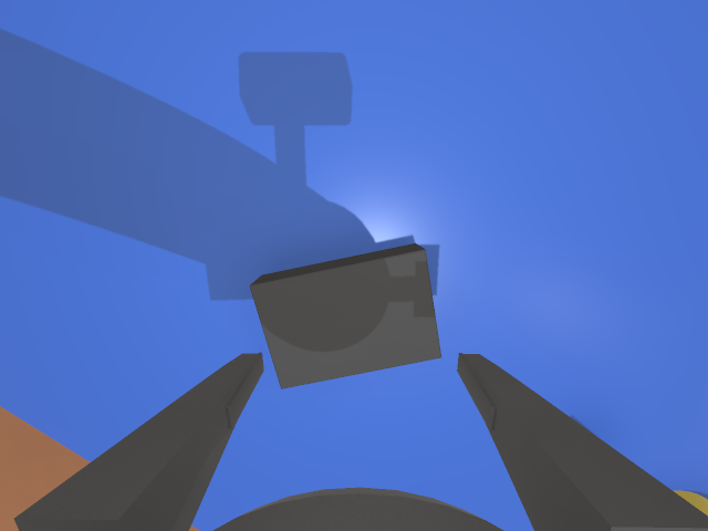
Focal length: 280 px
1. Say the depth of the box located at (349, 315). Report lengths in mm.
169
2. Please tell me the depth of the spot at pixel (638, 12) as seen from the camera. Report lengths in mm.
159
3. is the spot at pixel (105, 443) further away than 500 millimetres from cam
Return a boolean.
False
